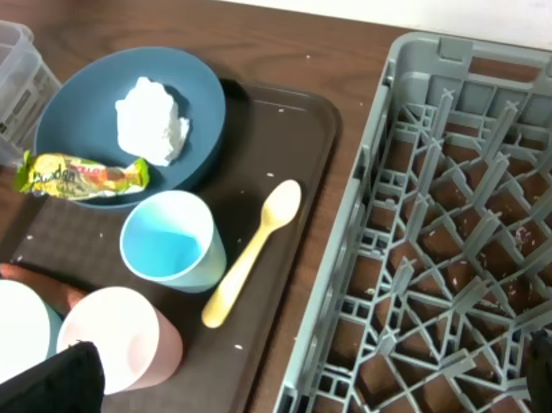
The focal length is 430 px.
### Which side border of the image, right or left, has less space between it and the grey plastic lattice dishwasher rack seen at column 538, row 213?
right

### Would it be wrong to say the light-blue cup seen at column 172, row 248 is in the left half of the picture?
no

